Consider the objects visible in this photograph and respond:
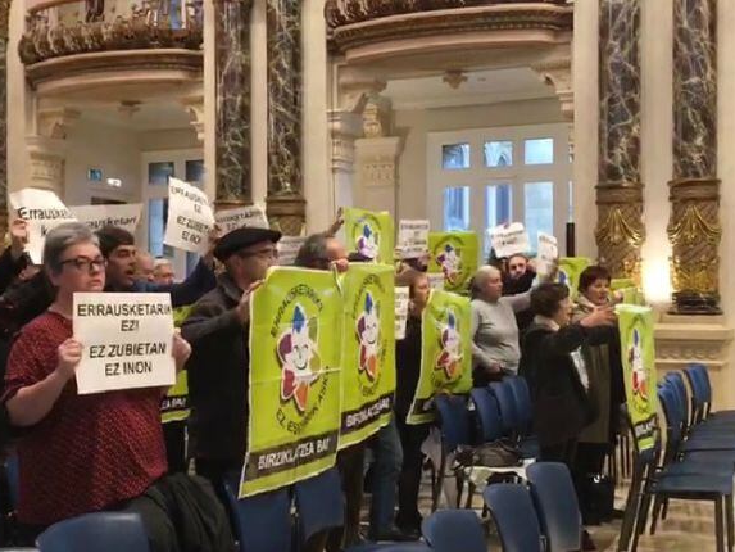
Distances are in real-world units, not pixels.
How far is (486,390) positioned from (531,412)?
0.40 metres

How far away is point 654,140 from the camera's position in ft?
35.8

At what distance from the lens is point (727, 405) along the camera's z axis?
10.4 m

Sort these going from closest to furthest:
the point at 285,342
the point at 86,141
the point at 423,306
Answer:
the point at 285,342 → the point at 423,306 → the point at 86,141

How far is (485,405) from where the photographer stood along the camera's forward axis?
21.5 feet

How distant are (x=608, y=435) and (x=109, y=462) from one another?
4.37 metres

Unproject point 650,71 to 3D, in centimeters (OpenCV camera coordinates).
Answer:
(282, -203, 1090)

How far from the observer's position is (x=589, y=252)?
11142mm

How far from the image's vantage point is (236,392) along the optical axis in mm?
4066

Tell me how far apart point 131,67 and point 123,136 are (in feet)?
19.5

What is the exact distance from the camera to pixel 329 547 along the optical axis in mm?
4607

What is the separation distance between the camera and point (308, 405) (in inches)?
162

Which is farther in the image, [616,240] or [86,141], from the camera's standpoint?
[86,141]

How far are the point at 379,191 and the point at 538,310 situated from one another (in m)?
10.7

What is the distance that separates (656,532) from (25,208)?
432cm

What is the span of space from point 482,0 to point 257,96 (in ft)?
9.70

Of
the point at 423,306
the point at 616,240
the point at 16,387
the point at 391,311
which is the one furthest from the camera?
the point at 616,240

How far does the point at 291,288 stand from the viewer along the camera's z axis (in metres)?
3.99

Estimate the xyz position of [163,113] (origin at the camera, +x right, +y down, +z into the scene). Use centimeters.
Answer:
(-337, -268, 1818)

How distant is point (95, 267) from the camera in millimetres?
3298

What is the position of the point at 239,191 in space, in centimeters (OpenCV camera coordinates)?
(-149, -98, 1279)

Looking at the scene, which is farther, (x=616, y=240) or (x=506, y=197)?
(x=506, y=197)

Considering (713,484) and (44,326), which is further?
(713,484)
